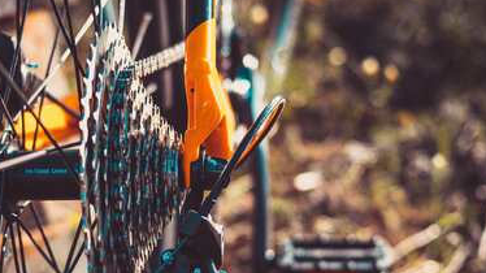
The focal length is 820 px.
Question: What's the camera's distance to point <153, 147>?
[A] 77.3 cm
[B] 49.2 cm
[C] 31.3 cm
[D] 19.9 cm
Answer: [B]

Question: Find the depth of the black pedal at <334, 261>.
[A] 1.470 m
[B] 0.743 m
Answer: [B]

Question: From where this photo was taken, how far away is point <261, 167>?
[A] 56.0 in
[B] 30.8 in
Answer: [B]

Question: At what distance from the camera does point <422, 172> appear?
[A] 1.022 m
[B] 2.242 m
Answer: [A]

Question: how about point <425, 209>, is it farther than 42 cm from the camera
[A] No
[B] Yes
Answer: [B]

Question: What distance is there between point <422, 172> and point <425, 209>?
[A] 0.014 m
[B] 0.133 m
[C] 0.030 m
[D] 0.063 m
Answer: [D]

